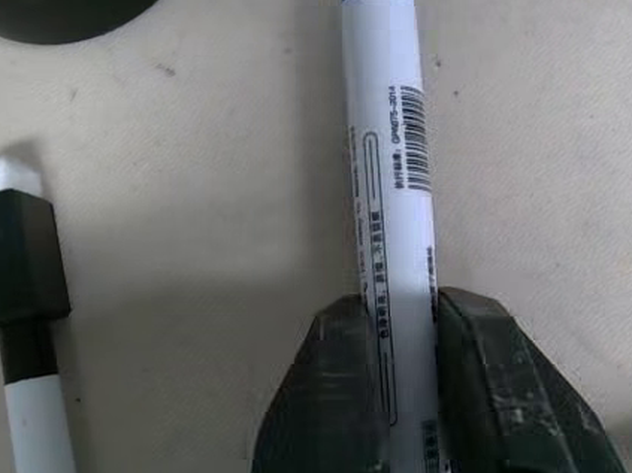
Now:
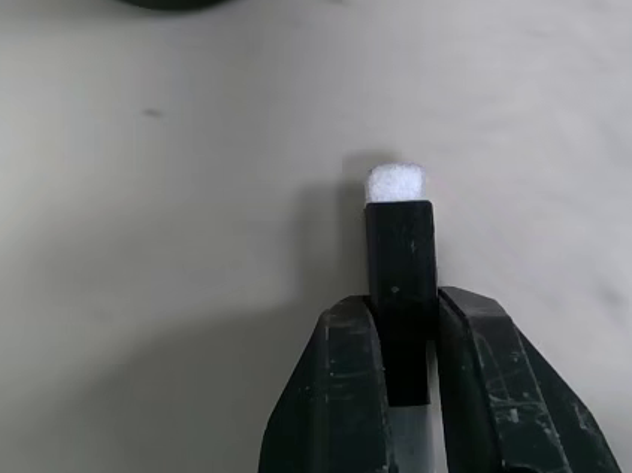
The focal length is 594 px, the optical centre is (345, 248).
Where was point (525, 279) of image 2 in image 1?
hidden
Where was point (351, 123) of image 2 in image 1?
[168, 211]
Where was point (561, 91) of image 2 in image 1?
hidden
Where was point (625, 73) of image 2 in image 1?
[439, 237]
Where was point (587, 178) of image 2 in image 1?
hidden
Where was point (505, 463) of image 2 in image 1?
on the gripper
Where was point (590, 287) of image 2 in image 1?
hidden
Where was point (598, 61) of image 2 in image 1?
hidden
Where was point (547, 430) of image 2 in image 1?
on the gripper
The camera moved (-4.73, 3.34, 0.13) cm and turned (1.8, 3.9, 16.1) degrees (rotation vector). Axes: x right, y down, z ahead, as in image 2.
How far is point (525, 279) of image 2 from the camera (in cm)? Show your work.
Same point in image 1: hidden, so can't triangulate
Depth by eye ≈ 11.5 cm
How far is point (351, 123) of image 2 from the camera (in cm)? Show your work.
Same point in image 1: (168, 211)
Lens distortion: small
Corrected for the turn = (168, 211) rotated by (-1.8, -3.9, -16.1) degrees = (123, 286)
Parallax in x = 123 - 351 = -228 px
Pixels from centre = 123 - 345 = -222 px
Depth = (focal length · move right - pixels from centre · move ahead) / parallax = (594 · (-4.73) - (-222) · 0.13) / (-228) = (-2809.62 - (-28.86)) / (-228) = -2780.76 / (-228) = 12.2 cm
